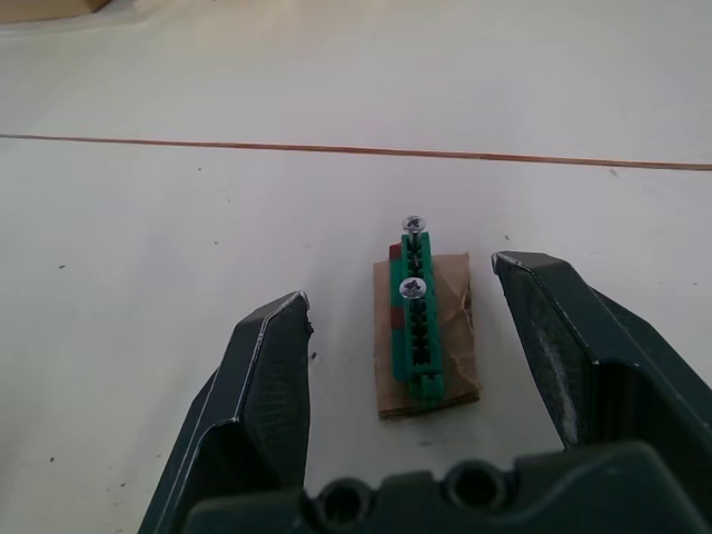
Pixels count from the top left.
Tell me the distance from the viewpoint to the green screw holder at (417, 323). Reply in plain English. Looks like 4 inches.
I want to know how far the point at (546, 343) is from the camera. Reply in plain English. 3 inches, roughly.
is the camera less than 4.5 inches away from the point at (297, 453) Yep.
